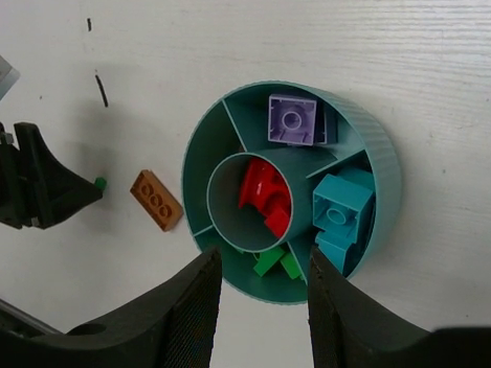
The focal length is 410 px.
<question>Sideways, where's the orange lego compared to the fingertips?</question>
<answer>120 millimetres to the left</answer>
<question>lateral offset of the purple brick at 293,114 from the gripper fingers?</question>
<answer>14 millimetres to the right</answer>
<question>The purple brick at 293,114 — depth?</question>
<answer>285 millimetres</answer>
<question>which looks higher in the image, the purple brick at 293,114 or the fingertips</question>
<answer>the purple brick at 293,114</answer>
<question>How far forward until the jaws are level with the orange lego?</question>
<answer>193 millimetres</answer>
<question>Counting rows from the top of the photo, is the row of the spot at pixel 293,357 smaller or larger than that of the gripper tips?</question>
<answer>larger</answer>
